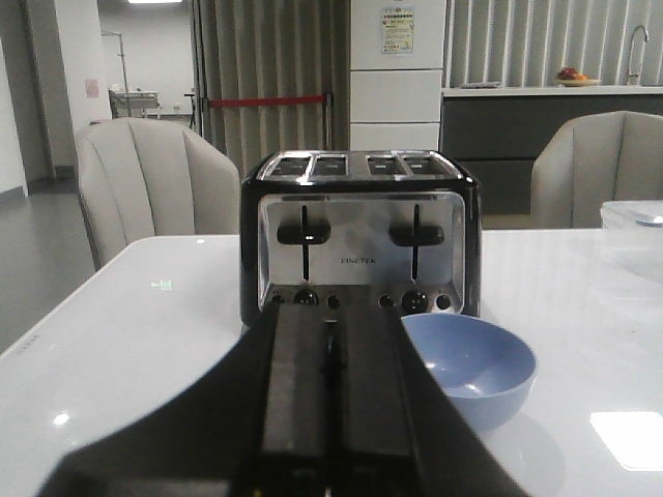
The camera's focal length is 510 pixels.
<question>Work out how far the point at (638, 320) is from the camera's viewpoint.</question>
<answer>approximately 595 millimetres</answer>
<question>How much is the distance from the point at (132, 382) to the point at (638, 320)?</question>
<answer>approximately 558 millimetres</answer>
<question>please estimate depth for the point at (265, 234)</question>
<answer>approximately 529 millimetres</answer>
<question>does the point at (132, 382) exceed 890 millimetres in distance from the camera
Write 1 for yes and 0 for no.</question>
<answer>0</answer>
